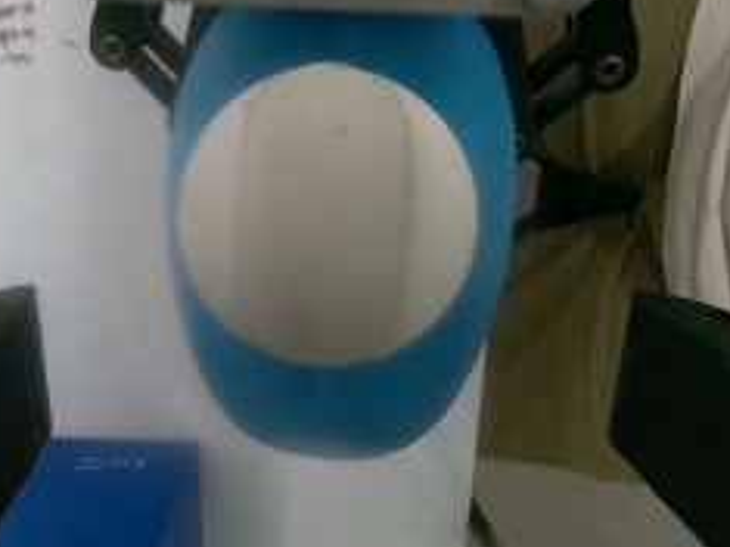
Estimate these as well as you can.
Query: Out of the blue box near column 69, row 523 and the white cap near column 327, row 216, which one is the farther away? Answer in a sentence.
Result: Of the blue box near column 69, row 523 and the white cap near column 327, row 216, the one farther from the camera is the blue box.
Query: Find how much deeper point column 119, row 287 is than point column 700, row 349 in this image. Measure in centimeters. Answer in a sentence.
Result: The range offset of point column 119, row 287 beyond point column 700, row 349 is 23.5 centimeters.
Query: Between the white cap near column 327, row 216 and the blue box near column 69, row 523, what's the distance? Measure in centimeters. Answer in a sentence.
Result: As the crow flies, the white cap near column 327, row 216 to the blue box near column 69, row 523 is 23.6 centimeters.
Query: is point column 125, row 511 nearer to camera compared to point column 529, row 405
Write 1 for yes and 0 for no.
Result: 1
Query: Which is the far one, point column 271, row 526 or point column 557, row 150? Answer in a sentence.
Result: Measured from the camera, the farther of point column 271, row 526 and point column 557, row 150 is point column 557, row 150.
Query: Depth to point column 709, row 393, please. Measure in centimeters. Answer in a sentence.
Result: The estimated depth of point column 709, row 393 from the camera is 8.5 centimeters.
